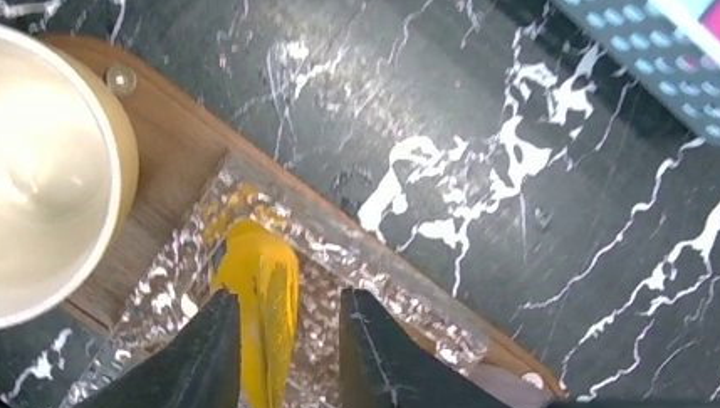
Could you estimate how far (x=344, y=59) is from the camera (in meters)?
0.322

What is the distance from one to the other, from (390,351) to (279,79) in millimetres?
229

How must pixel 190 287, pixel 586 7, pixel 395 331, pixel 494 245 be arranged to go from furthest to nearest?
pixel 494 245 > pixel 586 7 > pixel 190 287 > pixel 395 331

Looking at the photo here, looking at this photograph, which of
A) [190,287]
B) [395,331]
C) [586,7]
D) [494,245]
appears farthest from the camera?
[494,245]

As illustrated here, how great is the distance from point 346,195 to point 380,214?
0.058ft

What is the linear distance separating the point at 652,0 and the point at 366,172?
13.3cm

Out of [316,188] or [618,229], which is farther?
[618,229]

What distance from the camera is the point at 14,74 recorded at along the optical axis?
222mm

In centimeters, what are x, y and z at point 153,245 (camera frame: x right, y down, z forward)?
(-8.4, 1.7, 29.1)

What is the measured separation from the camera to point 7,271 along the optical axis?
210 mm

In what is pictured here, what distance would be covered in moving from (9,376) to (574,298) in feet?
0.866

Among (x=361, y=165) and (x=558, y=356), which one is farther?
(x=558, y=356)

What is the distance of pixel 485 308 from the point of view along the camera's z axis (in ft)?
1.140

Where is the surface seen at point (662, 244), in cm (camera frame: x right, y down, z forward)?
(14.3, 1.9, 35.9)

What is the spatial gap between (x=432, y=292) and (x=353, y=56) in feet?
0.427

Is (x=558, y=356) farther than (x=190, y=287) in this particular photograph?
Yes

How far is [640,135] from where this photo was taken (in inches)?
13.80

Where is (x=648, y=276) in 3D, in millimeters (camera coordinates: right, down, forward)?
(137, 35, 360)

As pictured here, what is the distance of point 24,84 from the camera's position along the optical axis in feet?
0.770

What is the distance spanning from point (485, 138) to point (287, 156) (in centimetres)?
9.1

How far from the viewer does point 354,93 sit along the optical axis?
0.325 metres

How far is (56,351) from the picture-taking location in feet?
1.033

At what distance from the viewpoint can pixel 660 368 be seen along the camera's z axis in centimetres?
36.7
